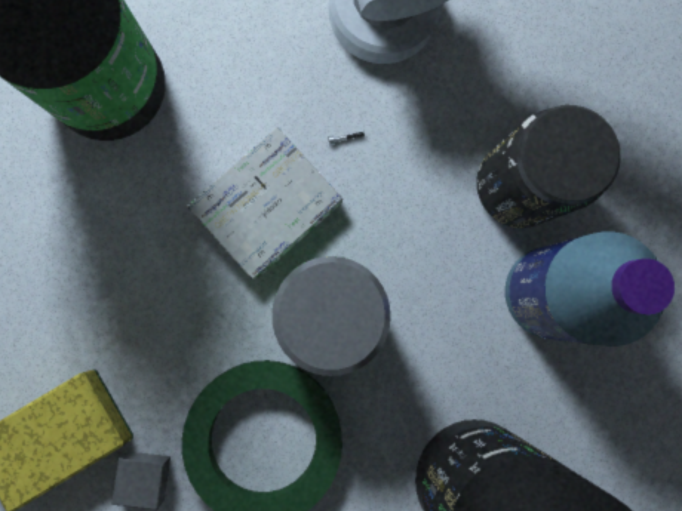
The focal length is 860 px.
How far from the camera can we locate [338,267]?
536mm

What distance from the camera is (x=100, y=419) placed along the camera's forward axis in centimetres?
59.7

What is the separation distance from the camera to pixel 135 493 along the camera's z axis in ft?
1.972

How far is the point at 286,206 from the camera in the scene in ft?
2.040

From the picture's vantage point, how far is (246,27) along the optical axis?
65.5cm

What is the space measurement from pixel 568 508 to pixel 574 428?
26.0 centimetres

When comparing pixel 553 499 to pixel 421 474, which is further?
pixel 421 474

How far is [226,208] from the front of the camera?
62.0 cm

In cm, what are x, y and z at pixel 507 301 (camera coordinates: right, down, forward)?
(12.4, 3.4, 64.3)

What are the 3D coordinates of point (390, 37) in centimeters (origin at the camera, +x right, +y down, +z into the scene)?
(3.6, -16.0, 62.3)

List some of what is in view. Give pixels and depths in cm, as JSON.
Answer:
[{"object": "bottle", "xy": [589, 291], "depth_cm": 49.4}, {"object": "sponge", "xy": [51, 440], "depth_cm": 59.5}, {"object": "box", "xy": [266, 203], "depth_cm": 62.2}]

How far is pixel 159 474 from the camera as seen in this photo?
0.602 metres

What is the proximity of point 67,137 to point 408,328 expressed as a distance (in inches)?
11.57

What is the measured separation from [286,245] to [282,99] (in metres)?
0.116

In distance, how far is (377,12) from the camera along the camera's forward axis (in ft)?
1.797

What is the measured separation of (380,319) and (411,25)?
0.228 m
